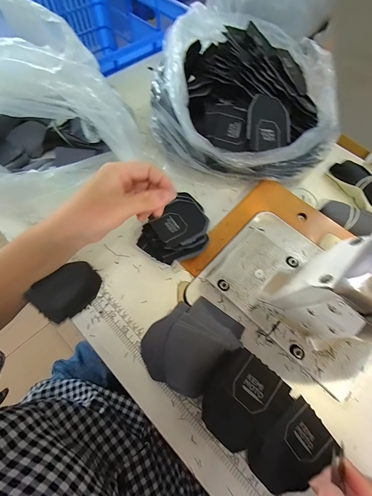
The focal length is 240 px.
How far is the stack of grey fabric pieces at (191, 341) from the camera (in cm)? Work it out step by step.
Edges: (217, 307), (157, 381)
True size ≈ 11.1 cm
Size in the image = √((217 − 157)² + (381 − 307)²) = 95 px
Depth = focal length × true size / size in the image = 240 × 11.1 / 95 = 28.0 cm
